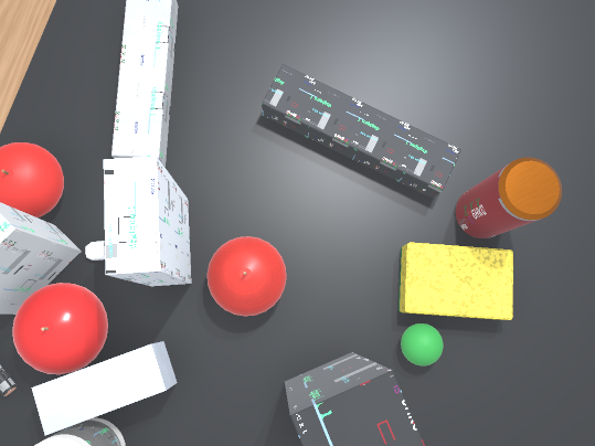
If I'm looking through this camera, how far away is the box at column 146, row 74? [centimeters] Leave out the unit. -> 62.0
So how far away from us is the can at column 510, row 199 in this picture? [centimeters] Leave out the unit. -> 51.7
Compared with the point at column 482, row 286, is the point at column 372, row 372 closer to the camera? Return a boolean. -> True
